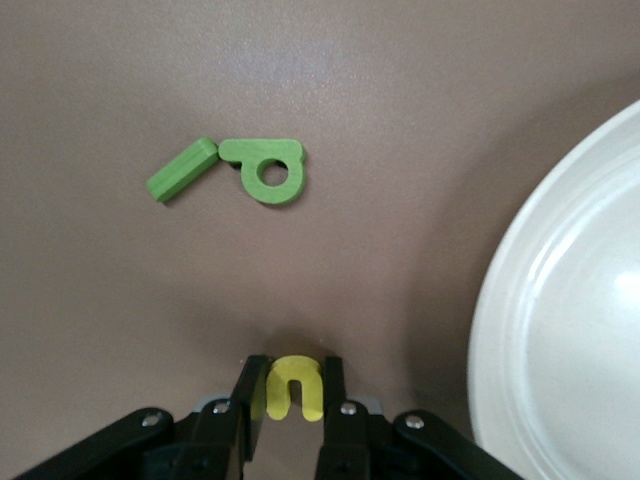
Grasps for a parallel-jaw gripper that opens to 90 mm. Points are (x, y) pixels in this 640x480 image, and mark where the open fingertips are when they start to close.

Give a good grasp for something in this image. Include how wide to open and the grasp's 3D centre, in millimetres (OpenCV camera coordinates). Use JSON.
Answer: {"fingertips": [[126, 197], [336, 140]], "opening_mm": 88, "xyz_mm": [-37, -28, 153]}

